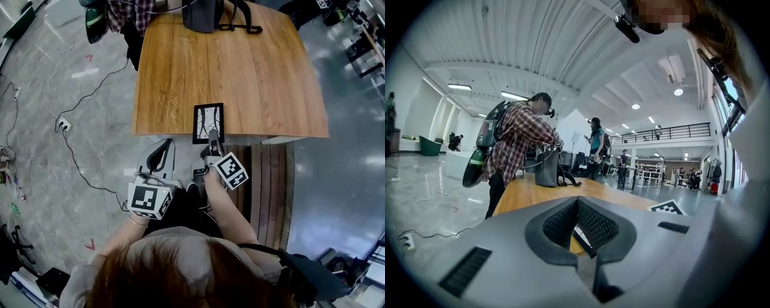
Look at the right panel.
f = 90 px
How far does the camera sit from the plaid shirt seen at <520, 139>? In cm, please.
Maybe 66.7 cm.
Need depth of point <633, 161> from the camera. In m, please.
I'd say 4.962 m.
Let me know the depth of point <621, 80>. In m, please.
It's about 2.253 m away.
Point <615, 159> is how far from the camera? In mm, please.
Roughly 5582 mm.
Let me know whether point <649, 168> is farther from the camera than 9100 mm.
no
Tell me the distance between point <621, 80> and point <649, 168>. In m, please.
4.813 m or so.
